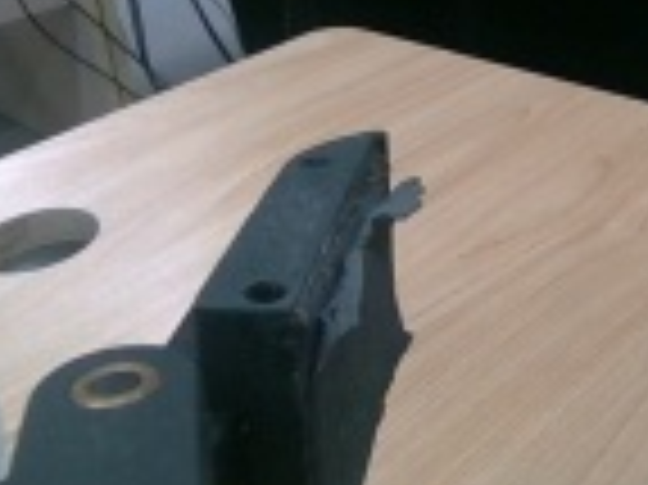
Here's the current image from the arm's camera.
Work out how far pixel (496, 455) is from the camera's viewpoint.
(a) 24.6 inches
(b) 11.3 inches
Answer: b
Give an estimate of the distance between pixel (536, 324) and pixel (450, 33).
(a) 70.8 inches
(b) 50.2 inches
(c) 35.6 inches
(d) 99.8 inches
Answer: b
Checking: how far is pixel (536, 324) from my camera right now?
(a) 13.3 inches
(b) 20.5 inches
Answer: a
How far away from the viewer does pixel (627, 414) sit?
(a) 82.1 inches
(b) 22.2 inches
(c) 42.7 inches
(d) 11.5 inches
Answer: d
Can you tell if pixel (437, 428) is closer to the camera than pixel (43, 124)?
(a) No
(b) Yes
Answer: b
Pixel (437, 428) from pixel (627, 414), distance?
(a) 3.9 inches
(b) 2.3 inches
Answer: b
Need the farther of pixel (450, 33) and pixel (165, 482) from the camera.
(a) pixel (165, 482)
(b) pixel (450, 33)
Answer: b
